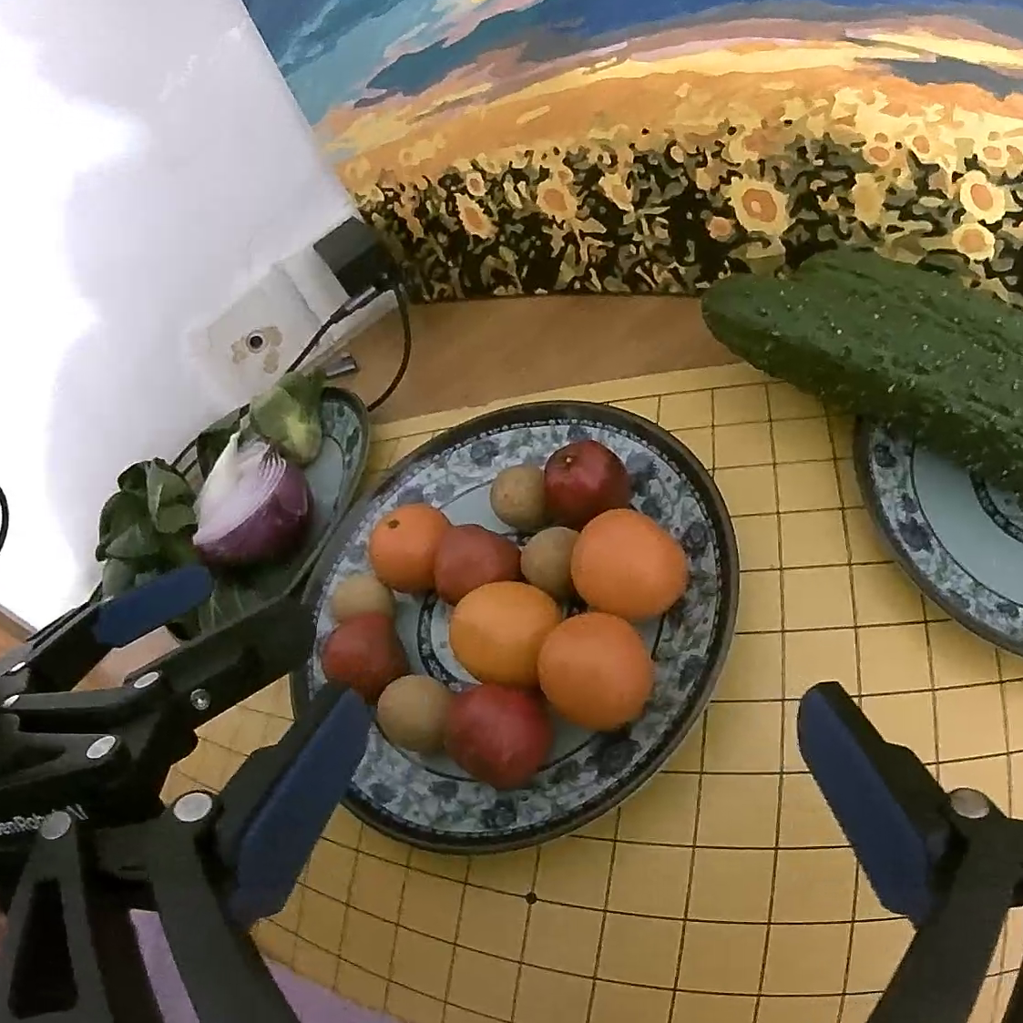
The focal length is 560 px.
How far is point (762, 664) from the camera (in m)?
0.164
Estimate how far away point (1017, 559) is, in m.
0.145
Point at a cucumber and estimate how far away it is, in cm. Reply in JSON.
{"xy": [874, 348], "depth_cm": 15.4}
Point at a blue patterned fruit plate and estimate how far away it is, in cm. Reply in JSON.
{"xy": [419, 801], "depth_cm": 16.2}
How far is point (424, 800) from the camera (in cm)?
16.3
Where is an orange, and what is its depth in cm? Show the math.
Position in the image: (596, 669)
Endpoints: (569, 618), (622, 725)
Apparent size = sqrt((622 - 569)**2 + (725 - 618)**2) = 119 px
Actual size ~ 3.3 cm
Distance from the camera = focal length * actual size / apparent size = 560 * 3.3 / 119 = 15.5 cm
